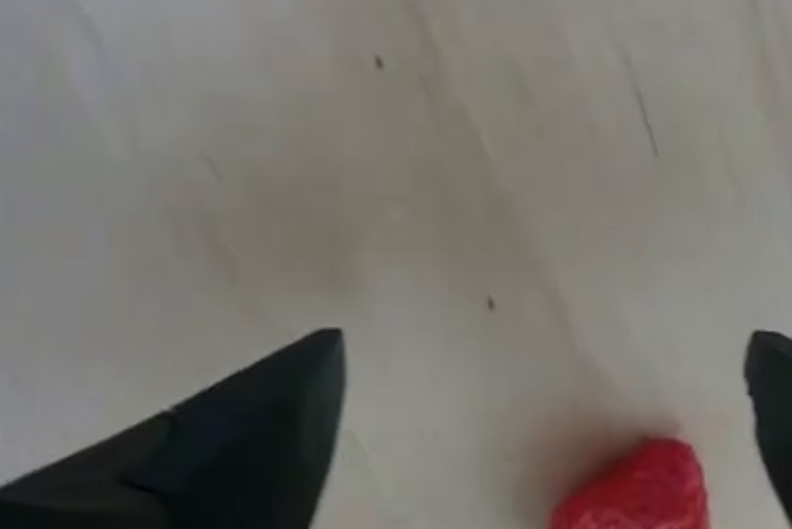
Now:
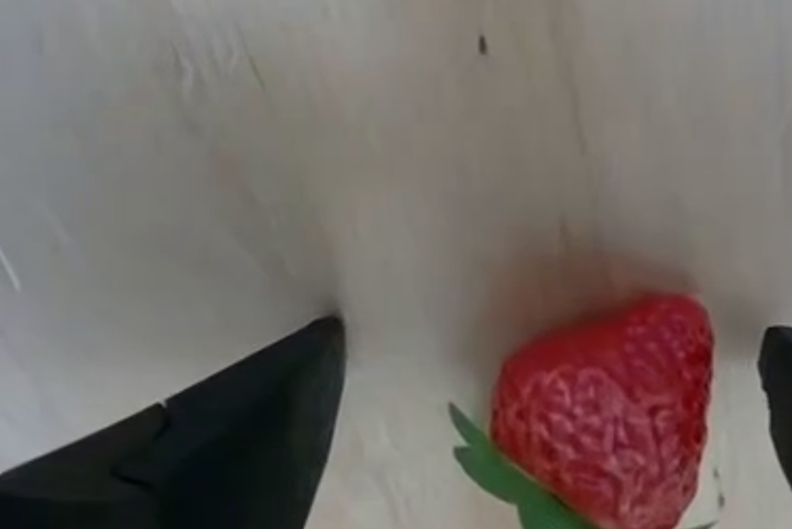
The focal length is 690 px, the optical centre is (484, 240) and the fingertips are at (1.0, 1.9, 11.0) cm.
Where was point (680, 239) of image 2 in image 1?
[659, 383]
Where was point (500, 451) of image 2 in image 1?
out of view
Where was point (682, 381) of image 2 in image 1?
[684, 508]
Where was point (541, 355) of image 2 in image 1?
[573, 507]
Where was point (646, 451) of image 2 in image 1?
out of view
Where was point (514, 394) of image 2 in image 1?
out of view
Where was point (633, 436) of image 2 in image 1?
out of view
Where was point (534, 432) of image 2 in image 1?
out of view
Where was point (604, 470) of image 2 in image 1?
out of view
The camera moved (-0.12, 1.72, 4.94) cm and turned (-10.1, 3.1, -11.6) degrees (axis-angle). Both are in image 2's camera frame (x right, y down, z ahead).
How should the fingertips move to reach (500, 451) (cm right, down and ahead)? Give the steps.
In image 1: out of view, so can't triangulate
Estimated depth: about 10.8 cm
Right of the camera = (x - centre x) * depth / focal length = (500 - 484) * 10.8 / 690 = 0.3 cm
Down from the camera = (y - centre y) * depth / focal length = (451 - 240) * 10.8 / 690 = 3.3 cm
Offset = (right, down, depth) - fingertips = (0.3, 3.3, 10.8) - (1.0, 1.9, 11.0) = (-0.7, 1.4, -0.2) cm
If I closed now, would that point be between the fingertips? maybe
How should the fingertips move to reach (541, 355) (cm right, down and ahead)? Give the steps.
In image 1: (573, 507)
Lens distortion: too large to triangulate
Estimated depth: about 10.2 cm
Right of the camera = (x - centre x) * depth / focal length = (541 - 484) * 10.2 / 690 = 0.8 cm
Down from the camera = (y - centre y) * depth / focal length = (355 - 240) * 10.2 / 690 = 1.7 cm
Offset = (right, down, depth) - fingertips = (0.8, 1.7, 10.2) - (1.0, 1.9, 11.0) = (-0.2, -0.2, -0.8) cm
If I closed now, would that point be between the fingertips? yes
